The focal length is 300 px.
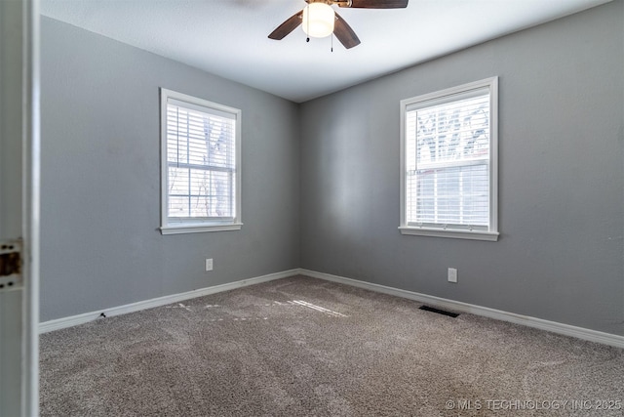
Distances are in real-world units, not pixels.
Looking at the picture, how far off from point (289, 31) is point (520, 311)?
294 cm

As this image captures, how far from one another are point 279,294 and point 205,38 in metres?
2.65

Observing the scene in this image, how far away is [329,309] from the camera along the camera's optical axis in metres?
2.91

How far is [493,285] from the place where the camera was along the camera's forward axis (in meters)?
2.68

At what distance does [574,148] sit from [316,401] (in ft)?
8.46

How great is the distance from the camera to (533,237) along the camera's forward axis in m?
2.47

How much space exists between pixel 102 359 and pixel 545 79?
12.6 feet

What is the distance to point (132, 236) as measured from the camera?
2807 mm

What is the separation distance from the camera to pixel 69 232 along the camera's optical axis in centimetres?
246

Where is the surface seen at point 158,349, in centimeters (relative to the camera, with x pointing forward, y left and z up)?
(209, 107, -98)

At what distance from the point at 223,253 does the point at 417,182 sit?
92.1 inches

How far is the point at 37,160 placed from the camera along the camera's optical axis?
1.70 ft

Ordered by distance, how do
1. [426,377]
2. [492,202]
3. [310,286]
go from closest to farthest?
[426,377]
[492,202]
[310,286]

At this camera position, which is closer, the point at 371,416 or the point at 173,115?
the point at 371,416

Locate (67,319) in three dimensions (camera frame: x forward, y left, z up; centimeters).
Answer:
(245, 200, -91)

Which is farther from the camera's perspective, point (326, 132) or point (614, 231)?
point (326, 132)

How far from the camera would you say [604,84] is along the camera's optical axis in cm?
217

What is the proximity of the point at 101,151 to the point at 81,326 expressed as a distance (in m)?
1.47

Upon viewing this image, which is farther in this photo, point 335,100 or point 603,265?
point 335,100

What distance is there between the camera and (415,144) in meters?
3.20

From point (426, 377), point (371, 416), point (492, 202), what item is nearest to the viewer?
point (371, 416)

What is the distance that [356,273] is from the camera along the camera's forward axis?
3.71 meters

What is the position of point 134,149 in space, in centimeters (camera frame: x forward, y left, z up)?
(281, 167, 55)
